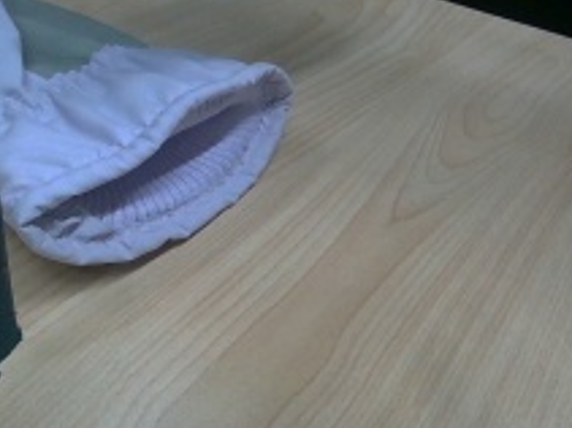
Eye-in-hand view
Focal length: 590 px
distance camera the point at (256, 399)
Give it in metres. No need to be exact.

0.15

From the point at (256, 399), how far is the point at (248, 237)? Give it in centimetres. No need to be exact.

6

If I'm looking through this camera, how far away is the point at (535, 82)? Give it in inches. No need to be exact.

13

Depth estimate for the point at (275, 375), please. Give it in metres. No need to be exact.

0.15

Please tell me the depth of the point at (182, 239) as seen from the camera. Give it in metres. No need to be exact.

0.19

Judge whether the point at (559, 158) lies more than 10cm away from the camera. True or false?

true

